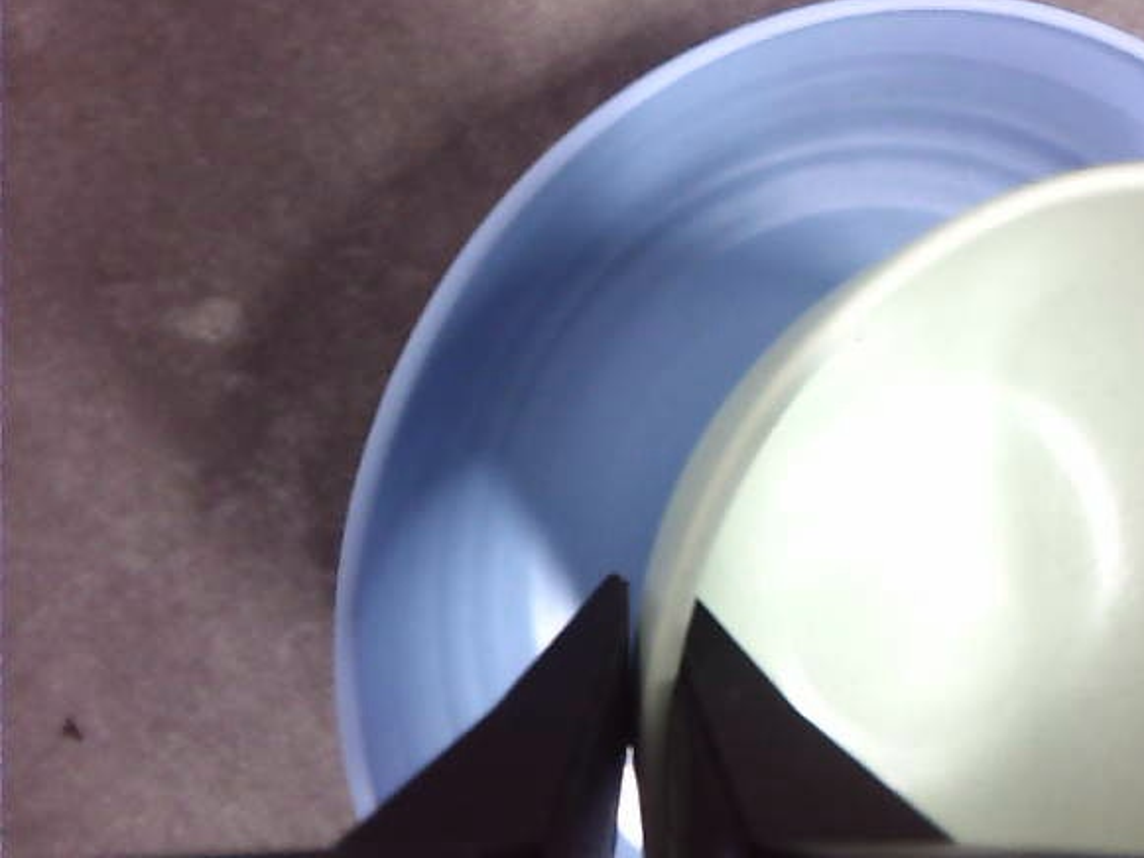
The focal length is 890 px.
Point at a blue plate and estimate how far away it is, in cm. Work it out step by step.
Location: (790, 150)
Edges: (343, 559), (1091, 21)
Size in the image = sqrt((1091 - 343)^2 + (559 - 21)^2) = 921 px
Physical size ≈ 15.7 cm
Depth = focal length * physical size / size in the image = 890 * 15.7 / 921 = 15.2 cm
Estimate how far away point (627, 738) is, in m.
0.107
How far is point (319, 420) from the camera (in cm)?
15.6
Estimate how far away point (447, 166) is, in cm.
15.9
